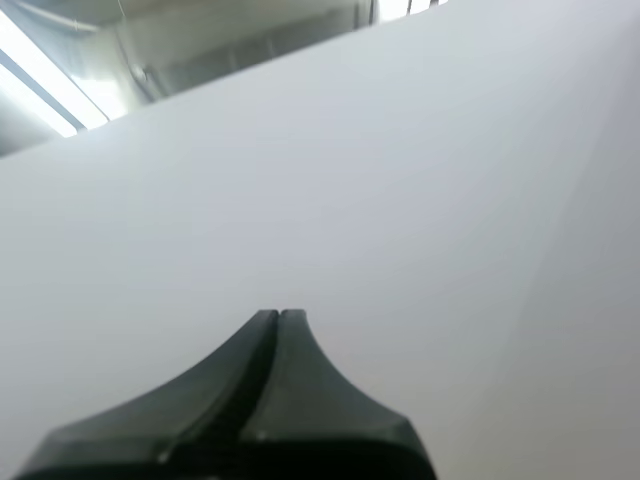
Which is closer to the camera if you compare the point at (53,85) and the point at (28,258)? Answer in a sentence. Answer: The point at (28,258) is the nearer one.
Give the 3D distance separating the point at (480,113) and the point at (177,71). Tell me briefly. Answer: About 197.0 cm.
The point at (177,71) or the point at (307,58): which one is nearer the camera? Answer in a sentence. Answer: The point at (307,58) is closer.
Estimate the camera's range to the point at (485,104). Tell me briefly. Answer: 58.1 cm.
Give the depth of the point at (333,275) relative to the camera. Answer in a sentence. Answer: I'd say 52.3 cm.
